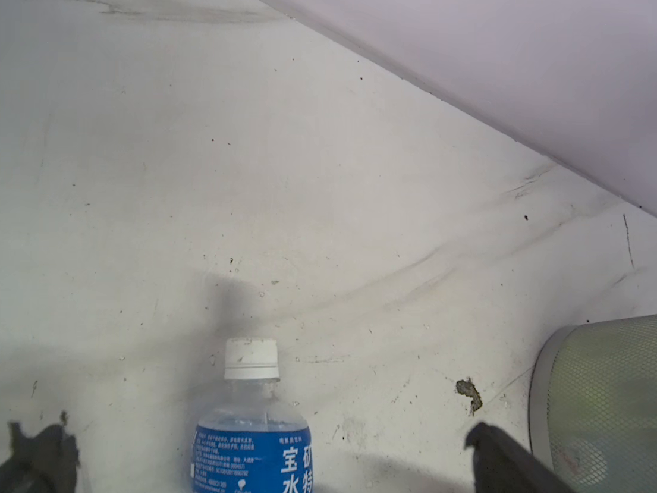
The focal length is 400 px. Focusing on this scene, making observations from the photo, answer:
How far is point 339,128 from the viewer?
348 millimetres

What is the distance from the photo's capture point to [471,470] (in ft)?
1.127

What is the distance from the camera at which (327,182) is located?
0.327m

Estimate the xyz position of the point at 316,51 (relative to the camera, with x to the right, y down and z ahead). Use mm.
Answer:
(-12, -165, 354)

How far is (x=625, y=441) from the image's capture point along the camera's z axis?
13.67 inches

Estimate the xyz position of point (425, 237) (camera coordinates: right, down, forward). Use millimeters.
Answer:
(84, -9, 375)

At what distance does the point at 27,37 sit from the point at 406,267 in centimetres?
31.7

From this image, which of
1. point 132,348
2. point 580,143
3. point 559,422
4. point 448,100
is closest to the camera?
point 132,348

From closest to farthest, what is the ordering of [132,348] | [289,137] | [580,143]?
[132,348], [289,137], [580,143]

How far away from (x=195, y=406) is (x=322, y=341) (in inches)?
3.83

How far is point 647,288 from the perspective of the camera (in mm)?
576

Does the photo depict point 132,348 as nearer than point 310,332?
Yes

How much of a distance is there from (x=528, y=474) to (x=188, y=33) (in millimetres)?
315

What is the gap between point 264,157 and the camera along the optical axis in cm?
30.0

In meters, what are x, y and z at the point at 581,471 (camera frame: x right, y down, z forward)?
(0.200, 0.169, 0.363)

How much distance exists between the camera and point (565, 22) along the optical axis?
1.264ft

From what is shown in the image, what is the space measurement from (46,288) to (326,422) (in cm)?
19.3

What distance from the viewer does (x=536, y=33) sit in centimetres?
39.8

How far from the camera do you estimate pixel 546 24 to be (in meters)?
0.388

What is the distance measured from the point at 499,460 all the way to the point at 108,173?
24.0cm

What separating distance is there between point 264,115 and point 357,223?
11.1 cm

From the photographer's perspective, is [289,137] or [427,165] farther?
[427,165]

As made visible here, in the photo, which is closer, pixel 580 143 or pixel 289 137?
pixel 289 137
